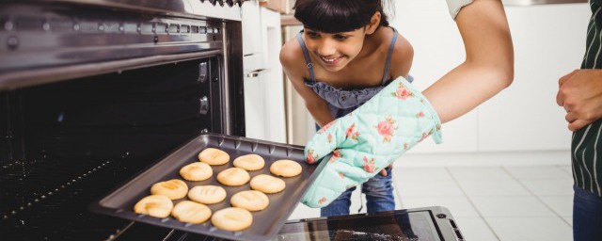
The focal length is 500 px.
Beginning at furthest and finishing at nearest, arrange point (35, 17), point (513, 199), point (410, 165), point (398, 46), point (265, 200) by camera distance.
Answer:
point (410, 165), point (513, 199), point (398, 46), point (265, 200), point (35, 17)

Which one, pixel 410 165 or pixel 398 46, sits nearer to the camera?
pixel 398 46

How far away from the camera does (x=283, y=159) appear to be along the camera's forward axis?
3.19 ft

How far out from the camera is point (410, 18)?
289 cm

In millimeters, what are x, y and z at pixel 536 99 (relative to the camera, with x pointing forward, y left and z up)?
(2943, -1377, 124)

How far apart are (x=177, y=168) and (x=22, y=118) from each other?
0.41m

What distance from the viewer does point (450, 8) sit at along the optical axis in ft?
2.96

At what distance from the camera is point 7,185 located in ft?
3.31

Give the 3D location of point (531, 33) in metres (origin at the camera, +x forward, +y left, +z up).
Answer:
(2.87, -1.32, 0.50)

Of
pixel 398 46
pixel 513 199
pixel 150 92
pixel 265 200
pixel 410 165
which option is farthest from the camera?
pixel 410 165

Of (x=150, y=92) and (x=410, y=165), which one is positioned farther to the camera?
(x=410, y=165)

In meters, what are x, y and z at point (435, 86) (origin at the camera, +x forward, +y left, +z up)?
(0.95, -0.25, 0.06)

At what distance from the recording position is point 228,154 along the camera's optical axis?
0.97 meters

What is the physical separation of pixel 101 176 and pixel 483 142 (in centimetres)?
254

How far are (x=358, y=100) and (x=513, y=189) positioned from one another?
1.62m

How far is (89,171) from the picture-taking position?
3.34ft

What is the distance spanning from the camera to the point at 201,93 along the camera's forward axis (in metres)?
1.04

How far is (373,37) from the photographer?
1506mm

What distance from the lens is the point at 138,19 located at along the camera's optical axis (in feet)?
2.17

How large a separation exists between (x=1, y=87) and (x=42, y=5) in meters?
0.10

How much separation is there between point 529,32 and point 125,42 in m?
2.75

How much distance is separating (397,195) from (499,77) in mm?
1831
